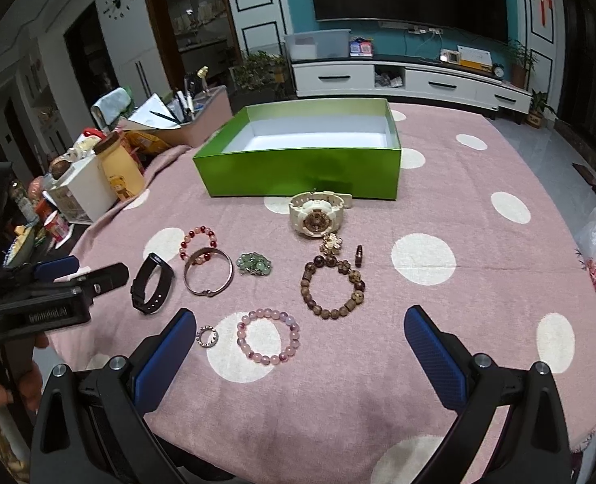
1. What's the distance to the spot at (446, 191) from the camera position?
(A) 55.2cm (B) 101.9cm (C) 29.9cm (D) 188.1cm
(C) 29.9cm
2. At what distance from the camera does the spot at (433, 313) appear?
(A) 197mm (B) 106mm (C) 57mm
(A) 197mm
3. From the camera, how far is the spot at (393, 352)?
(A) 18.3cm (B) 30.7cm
(A) 18.3cm
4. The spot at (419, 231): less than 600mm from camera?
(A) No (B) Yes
(B) Yes
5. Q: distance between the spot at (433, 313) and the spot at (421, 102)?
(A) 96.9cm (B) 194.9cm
(B) 194.9cm
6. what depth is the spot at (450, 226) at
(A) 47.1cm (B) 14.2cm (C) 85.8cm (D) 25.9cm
(D) 25.9cm
